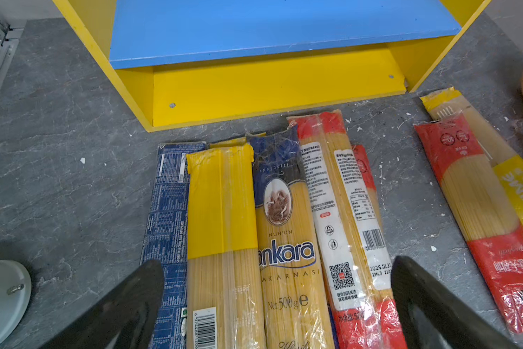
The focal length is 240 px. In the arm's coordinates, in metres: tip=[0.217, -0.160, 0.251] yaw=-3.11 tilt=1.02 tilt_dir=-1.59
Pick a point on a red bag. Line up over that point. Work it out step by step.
Red bag: pixel (478, 202)
Where the gripper would land: (261, 288)
Error right in the picture ≈ 0.320 m
Error up in the picture ≈ 0.100 m
Picture right, in the arm's axes = (cos(yaw), sin(yaw)) = (cos(-3.11), sin(-3.11)) = (-1.000, -0.032)
Picture up, in the arm's axes = (-sin(yaw), cos(yaw)) = (0.032, -1.000)
Move = error right · picture right + error up · picture up = 0.320 · (-1.000, -0.032) + 0.100 · (0.032, -1.000) = (-0.317, -0.110) m
New position = tip + move = (0.217, -0.160) + (-0.317, -0.110) = (-0.100, -0.270) m
Length of the move = √((-0.317)² + (-0.110)²) = 0.336 m
Lined up before the move (within 0.02 m)? 0.336 ≥ 0.02, so no
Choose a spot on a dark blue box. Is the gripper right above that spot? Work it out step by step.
Dark blue box: pixel (165, 213)
Where the gripper would land: (261, 288)
Error right in the picture ≈ -0.122 m
Error up in the picture ≈ 0.078 m
Picture right, in the arm's axes = (cos(yaw), sin(yaw)) = (cos(-3.11), sin(-3.11)) = (-1.000, -0.032)
Picture up, in the arm's axes = (-sin(yaw), cos(yaw)) = (0.032, -1.000)
Move = error right · picture right + error up · picture up = -0.122 · (-1.000, -0.032) + 0.078 · (0.032, -1.000) = (0.124, -0.074) m
New position = tip + move = (0.217, -0.160) + (0.124, -0.074) = (0.341, -0.234) m
Length of the move = √(0.124² + (-0.074)²) = 0.144 m
Lined up (within 0.02 m)? 0.144 ≥ 0.02, so no
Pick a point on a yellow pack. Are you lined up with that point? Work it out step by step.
Yellow pack: pixel (221, 202)
Where the gripper would land: (261, 288)
Error right in the picture ≈ -0.052 m
Error up in the picture ≈ 0.086 m
Picture right, in the arm's axes = (cos(yaw), sin(yaw)) = (cos(-3.11), sin(-3.11)) = (-1.000, -0.032)
Picture up, in the arm's axes = (-sin(yaw), cos(yaw)) = (0.032, -1.000)
Move = error right · picture right + error up · picture up = -0.052 · (-1.000, -0.032) + 0.086 · (0.032, -1.000) = (0.055, -0.084) m
New position = tip + move = (0.217, -0.160) + (0.055, -0.084) = (0.272, -0.244) m
Length of the move = √(0.055² + (-0.084)²) = 0.100 m
Lined up (within 0.02 m)? 0.100 ≥ 0.02, so no
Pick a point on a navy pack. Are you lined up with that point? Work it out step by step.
Navy pack: pixel (286, 231)
Where the gripper would land: (261, 288)
Error right in the picture ≈ 0.028 m
Error up in the picture ≈ 0.054 m
Picture right, in the arm's axes = (cos(yaw), sin(yaw)) = (cos(-3.11), sin(-3.11)) = (-1.000, -0.032)
Picture up, in the arm's axes = (-sin(yaw), cos(yaw)) = (0.032, -1.000)
Move = error right · picture right + error up · picture up = 0.028 · (-1.000, -0.032) + 0.054 · (0.032, -1.000) = (-0.026, -0.055) m
New position = tip + move = (0.217, -0.160) + (-0.026, -0.055) = (0.191, -0.215) m
Length of the move = √((-0.026)² + (-0.055)²) = 0.061 m
Lined up (within 0.02 m)? 0.061 ≥ 0.02, so no
